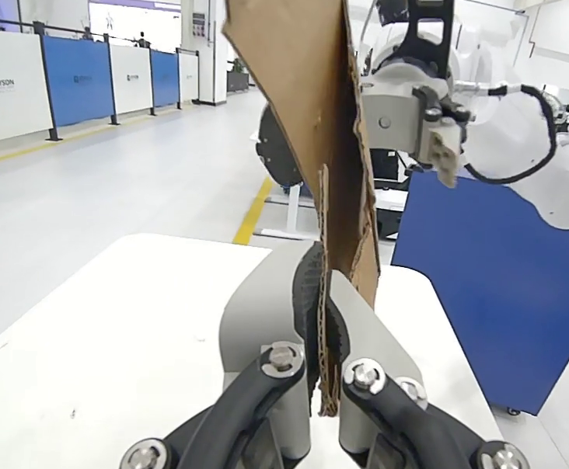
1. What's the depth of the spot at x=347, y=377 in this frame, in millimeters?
~86 mm
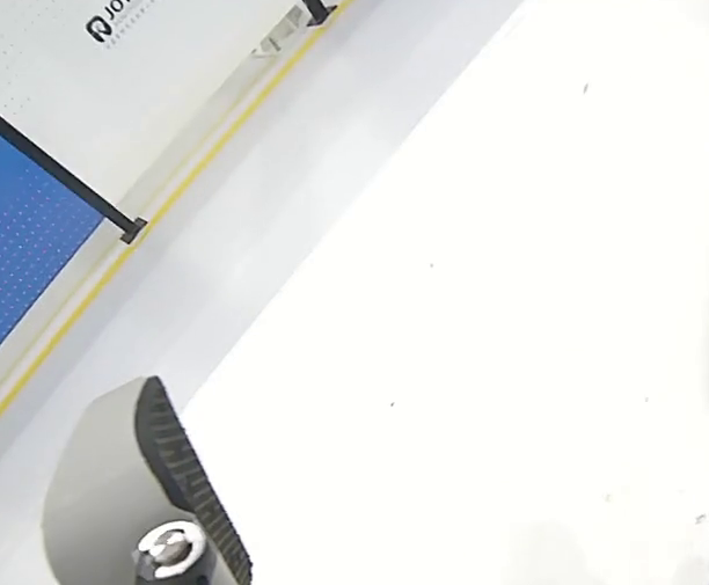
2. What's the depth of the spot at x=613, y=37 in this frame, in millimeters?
~439 mm
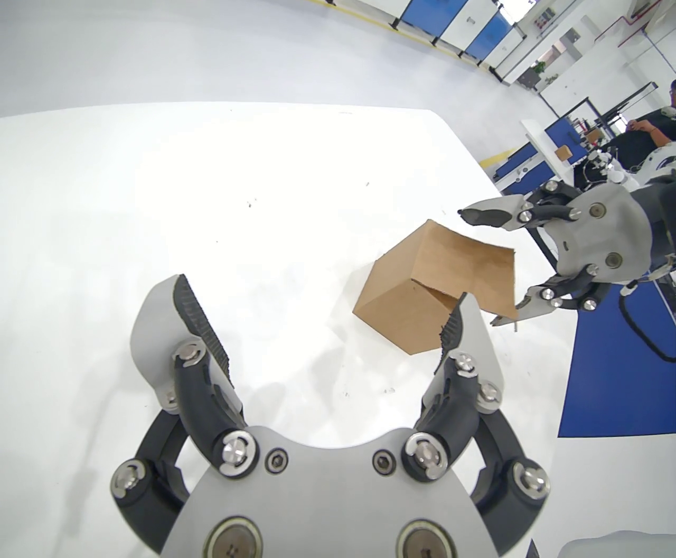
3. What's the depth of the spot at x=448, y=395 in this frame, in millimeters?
~72 mm
